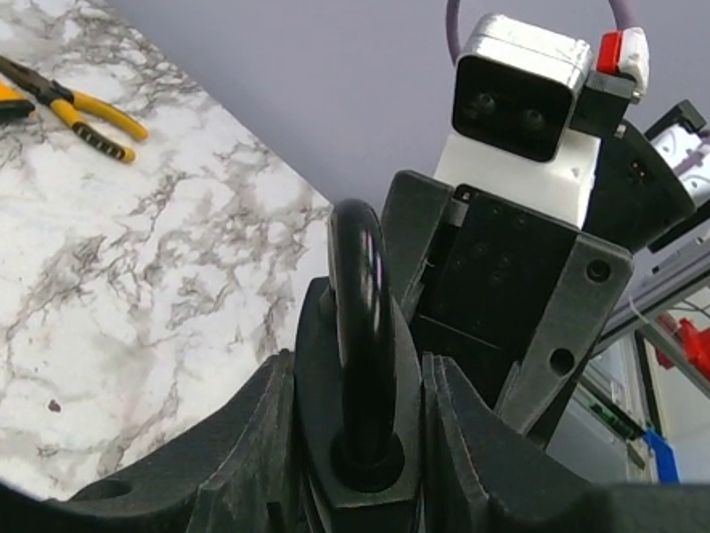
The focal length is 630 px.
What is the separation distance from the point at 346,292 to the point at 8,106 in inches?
22.13

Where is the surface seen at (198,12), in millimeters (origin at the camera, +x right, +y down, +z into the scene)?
(-186, -304, 776)

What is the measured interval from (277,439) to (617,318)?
782mm

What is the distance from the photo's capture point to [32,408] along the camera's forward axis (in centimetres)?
43.8

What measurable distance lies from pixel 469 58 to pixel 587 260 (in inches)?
3.06

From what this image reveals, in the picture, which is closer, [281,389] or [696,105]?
[281,389]

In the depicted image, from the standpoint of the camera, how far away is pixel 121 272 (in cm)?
55.3

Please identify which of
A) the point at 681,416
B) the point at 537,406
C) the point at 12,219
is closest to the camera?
the point at 537,406

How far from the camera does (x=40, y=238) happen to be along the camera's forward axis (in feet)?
1.715

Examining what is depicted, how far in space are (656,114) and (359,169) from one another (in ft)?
1.184

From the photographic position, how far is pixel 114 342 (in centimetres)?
50.8

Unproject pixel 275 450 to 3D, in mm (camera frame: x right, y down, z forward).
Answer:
(-14, 33, 111)

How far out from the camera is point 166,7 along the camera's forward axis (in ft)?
2.569

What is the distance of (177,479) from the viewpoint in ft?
0.257

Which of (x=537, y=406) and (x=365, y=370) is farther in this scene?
(x=537, y=406)

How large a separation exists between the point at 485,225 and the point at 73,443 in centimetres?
35.3

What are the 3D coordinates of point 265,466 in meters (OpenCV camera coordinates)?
(-0.015, 0.033, 0.104)

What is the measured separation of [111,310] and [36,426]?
118mm

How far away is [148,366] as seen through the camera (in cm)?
51.4

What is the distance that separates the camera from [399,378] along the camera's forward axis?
12.4 cm

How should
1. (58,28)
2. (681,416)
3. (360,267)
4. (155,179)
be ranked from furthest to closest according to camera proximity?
(681,416), (58,28), (155,179), (360,267)

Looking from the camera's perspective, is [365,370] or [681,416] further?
[681,416]

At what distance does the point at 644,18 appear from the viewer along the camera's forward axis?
0.648m
